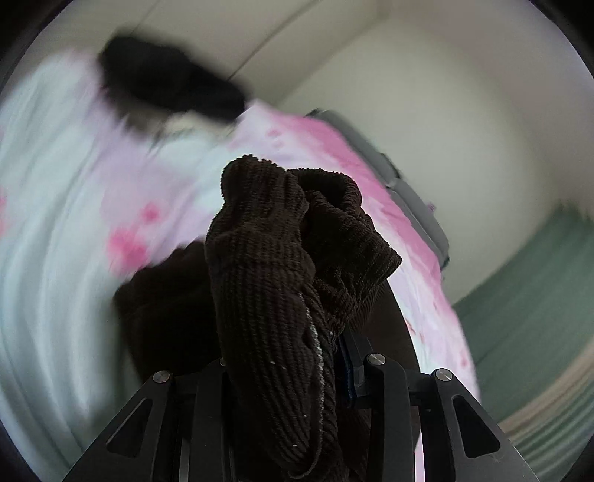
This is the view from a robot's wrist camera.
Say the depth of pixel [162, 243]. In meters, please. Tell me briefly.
The image puts pixel [162, 243] at a depth of 0.19 metres.

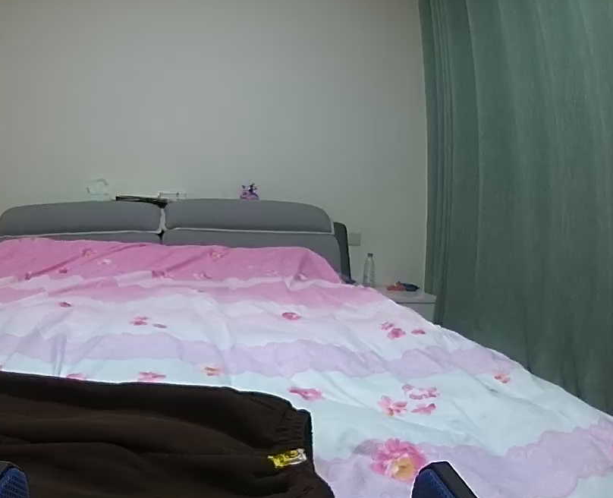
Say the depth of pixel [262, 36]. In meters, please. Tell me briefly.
The image puts pixel [262, 36] at a depth of 2.62 metres.

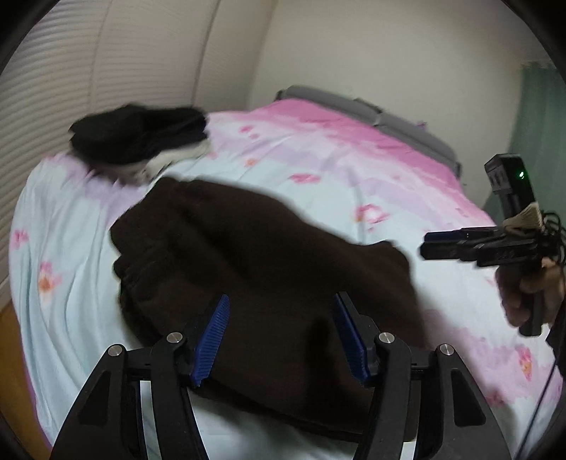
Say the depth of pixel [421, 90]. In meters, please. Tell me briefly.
The image puts pixel [421, 90] at a depth of 1.43 metres.

